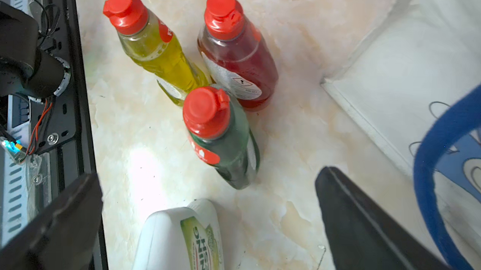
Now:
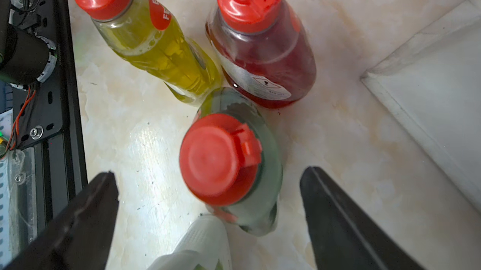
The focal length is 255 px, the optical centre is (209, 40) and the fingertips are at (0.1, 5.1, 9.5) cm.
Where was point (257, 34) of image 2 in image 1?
[230, 40]
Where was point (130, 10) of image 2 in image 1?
[146, 28]
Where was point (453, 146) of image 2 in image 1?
[387, 131]
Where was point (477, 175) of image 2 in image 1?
[406, 152]
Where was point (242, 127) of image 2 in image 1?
[219, 89]
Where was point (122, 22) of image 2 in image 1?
[140, 36]
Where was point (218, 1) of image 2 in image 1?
[205, 21]
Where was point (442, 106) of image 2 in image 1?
[376, 101]
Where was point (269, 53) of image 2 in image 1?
[239, 54]
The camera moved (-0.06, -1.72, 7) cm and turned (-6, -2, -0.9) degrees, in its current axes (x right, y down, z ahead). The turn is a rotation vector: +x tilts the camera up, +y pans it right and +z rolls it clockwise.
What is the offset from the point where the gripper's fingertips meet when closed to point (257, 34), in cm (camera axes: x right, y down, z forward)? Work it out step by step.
Same point in image 1: (230, 40)
Lens distortion: small
Corrected for the turn = (230, 40) rotated by (6, 2, 0.9) degrees = (239, 14)
Parallax in y = 14 − 34 = -20 px
Pixels from centre = 14 − 40 = -26 px
Depth = (focal length × move down − pixels from centre × move ahead) / parallax = (255 × (-1.72) − (-26) × 7) / (-20) = (-438.6 − (-182)) / (-20) = -256.6 / (-20) = 12.8 cm
Right of the camera = (x − centre x) × depth / focal length = (257 − 209) × 12.8 / 255 = 2.4 cm
Down from the camera = (y − centre y) × depth / focal length = (34 − 40) × 12.8 / 255 = -0.3 cm
Offset = (right, down, depth) − fingertips = (2.4, -0.3, 12.8) − (0.1, 5.1, 9.5) = (2.3, -5.4, 3.3) cm
Between the fingers? no
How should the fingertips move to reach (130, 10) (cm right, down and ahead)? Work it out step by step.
Same point in image 1: (146, 28)
Lens distortion: small
Corrected for the turn = (146, 28) rotated by (6, 2, 0.9) degrees = (155, 0)
Parallax in x = 155 − 130 = 25 px
Pixels from centre = 155 − 209 = -54 px
Depth = (focal length × move right − pixels from centre × move ahead) / parallax = (255 × (-0.06) − (-54) × 7) / 25 = (-15.3 − (-378)) / 25 = 362.7 / 25 = 14.5 cm
Right of the camera = (x − centre x) × depth / focal length = (130 − 209) × 14.5 / 255 = -4.5 cm
Down from the camera = (y − centre y) × depth / focal length = (10 − 40) × 14.5 / 255 = -1.7 cm
Offset = (right, down, depth) − fingertips = (-4.5, -1.7, 14.5) − (0.1, 5.1, 9.5) = (-4.6, -6.8, 5.0) cm
Between the fingers? no
